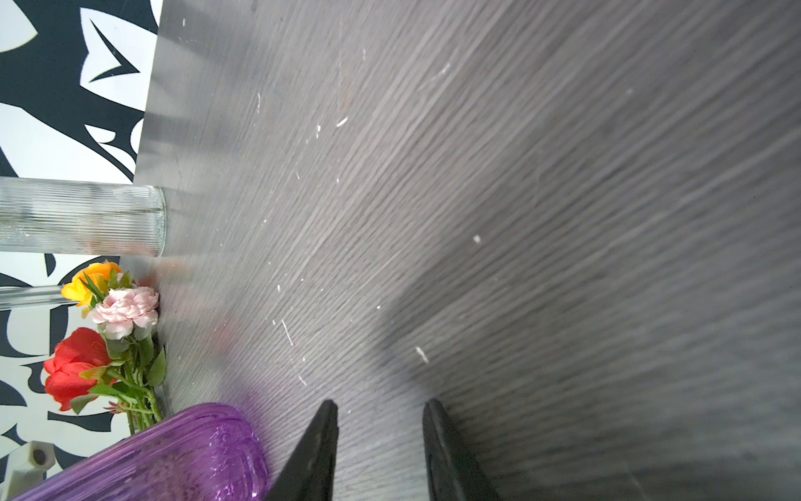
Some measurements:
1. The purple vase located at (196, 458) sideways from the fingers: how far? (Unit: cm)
left by 11.2 centimeters
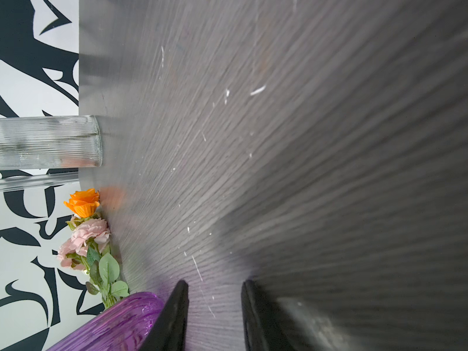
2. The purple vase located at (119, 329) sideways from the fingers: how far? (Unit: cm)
left by 8.3 centimeters
